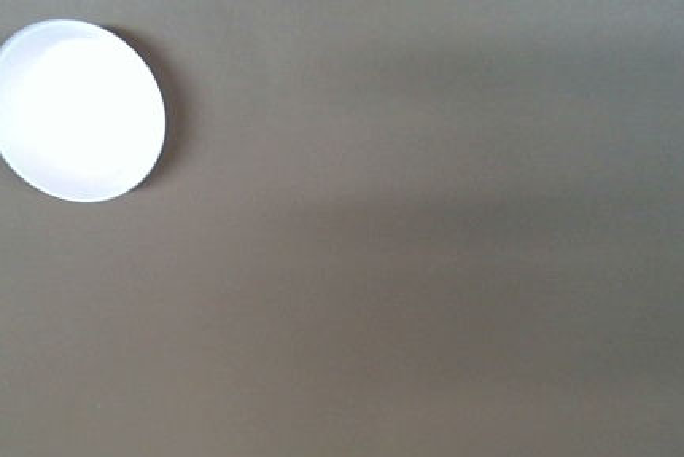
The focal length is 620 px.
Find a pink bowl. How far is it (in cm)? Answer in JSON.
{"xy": [75, 109], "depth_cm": 44.2}
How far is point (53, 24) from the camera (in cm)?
39.8
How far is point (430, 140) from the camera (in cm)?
46.2
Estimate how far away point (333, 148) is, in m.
0.463
